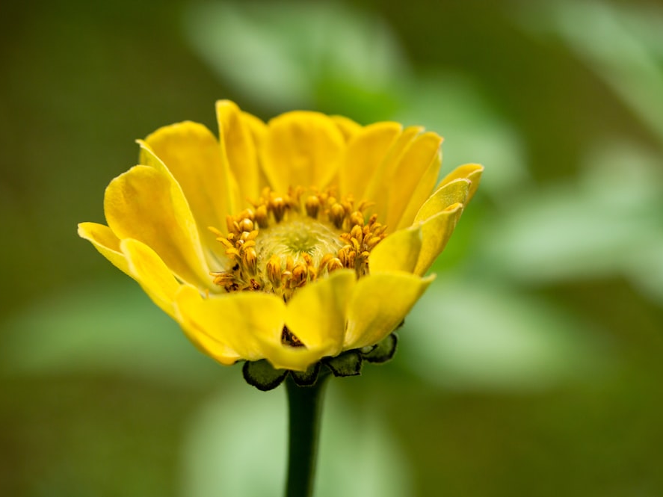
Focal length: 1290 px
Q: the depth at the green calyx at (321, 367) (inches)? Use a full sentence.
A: The estimated depth of the green calyx at (321, 367) from the camera is 6.5 in.
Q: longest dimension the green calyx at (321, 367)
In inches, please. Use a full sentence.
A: The actual length of the green calyx at (321, 367) is close to 0.8 in.
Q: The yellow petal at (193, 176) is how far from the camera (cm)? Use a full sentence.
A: From the viewpoint of this photo, the yellow petal at (193, 176) is 18.6 cm away.
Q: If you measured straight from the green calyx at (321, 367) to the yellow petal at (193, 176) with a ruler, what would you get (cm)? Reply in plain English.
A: Straight-line distance, the green calyx at (321, 367) to the yellow petal at (193, 176): 3.8 cm.
